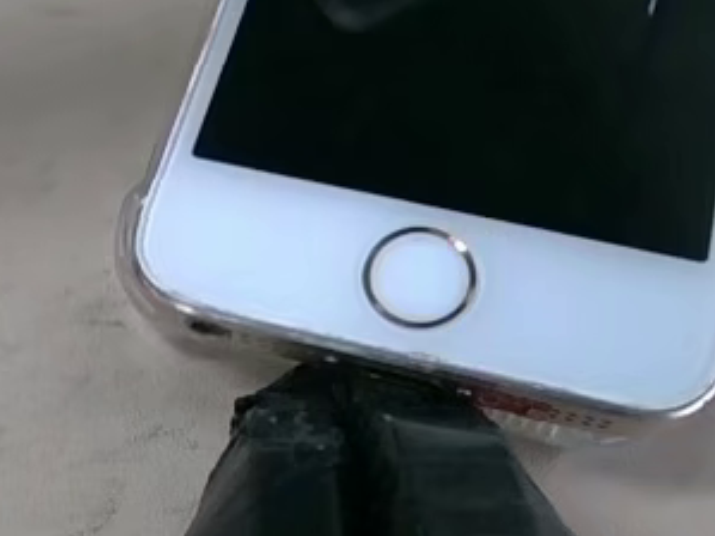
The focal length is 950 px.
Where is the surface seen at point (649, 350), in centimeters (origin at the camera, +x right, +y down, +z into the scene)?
(2.8, 0.8, 9.5)

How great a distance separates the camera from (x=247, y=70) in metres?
0.105

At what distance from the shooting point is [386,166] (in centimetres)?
10.1

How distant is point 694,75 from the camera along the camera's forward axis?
0.107 meters

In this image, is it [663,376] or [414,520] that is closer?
[414,520]

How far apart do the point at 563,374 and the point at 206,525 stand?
41 millimetres

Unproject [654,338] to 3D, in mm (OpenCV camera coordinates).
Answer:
(29, 7, 95)

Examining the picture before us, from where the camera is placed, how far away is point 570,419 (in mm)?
97

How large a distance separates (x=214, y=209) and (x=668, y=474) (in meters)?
0.055

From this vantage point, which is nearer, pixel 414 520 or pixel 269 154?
pixel 414 520

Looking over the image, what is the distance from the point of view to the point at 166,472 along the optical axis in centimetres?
10.0

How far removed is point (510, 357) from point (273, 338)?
23 mm

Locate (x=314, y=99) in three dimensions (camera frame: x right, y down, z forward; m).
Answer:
(-0.005, -0.018, 0.104)

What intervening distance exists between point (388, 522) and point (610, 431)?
0.038m

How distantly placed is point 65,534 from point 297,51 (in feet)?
0.192

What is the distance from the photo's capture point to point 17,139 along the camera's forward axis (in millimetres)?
114

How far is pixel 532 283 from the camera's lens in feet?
0.317

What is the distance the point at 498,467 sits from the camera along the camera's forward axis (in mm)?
72

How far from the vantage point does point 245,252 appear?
0.316 ft

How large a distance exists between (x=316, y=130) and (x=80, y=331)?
0.035 m
